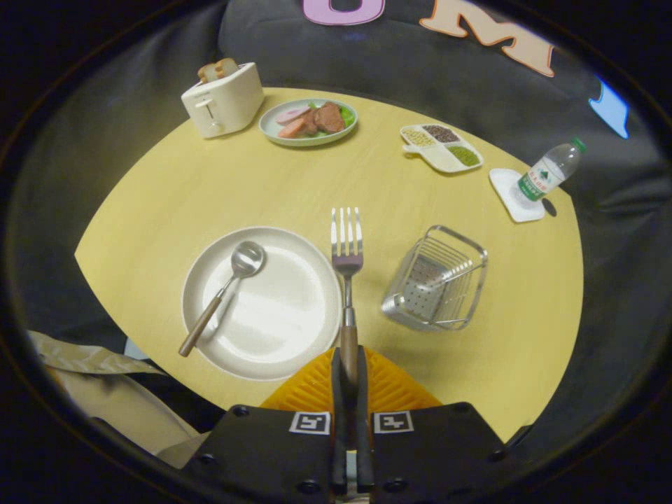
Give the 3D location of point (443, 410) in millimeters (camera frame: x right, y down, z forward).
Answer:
(39, 67, 58)

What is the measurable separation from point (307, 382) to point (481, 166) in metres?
0.519

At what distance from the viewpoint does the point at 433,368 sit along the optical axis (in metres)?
0.246

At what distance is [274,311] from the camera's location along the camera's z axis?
0.906ft

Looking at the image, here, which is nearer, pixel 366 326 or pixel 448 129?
pixel 366 326

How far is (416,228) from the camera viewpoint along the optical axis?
32.7 centimetres

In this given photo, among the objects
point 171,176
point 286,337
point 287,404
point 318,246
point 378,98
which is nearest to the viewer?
point 287,404

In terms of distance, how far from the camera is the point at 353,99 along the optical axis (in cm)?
48.4

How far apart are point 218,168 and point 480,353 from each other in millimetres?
581

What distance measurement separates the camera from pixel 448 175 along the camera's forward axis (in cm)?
37.1

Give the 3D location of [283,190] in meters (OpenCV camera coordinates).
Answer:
(-0.087, -0.116, 0.357)

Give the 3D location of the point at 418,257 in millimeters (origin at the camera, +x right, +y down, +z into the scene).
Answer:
(111, 8, 298)

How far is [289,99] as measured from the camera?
487 mm

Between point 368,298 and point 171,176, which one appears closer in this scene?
point 368,298

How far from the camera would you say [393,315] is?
0.821 feet

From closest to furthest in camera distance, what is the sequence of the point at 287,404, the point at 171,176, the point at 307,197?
the point at 287,404
the point at 307,197
the point at 171,176

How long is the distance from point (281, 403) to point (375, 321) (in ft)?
0.706

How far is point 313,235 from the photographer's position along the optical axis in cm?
32.4

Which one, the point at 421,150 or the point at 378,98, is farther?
the point at 378,98

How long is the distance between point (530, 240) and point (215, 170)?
24.68 inches

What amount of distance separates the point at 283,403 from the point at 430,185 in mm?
400

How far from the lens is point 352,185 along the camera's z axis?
35.9 centimetres

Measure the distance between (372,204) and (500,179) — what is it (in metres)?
0.293
